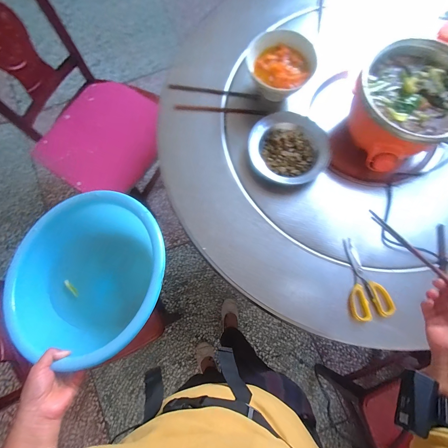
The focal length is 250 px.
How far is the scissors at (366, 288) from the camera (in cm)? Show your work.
Edges: (343, 241), (394, 313)
Actual span across the view ≈ 20.2 cm
Apparent span = sqrt((394 - 343)^2 + (313 - 241)^2) = 88 px
Depth = focal length * actual span / apparent span = 250 * 20.2 / 88 = 57.4 cm
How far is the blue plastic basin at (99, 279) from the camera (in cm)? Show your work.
Edges: (83, 193), (83, 370)
Actual span across the view ≈ 31.9 cm
Apparent span = 370 - 193 = 177 px
Depth = focal length * actual span / apparent span = 250 * 31.9 / 177 = 45.1 cm
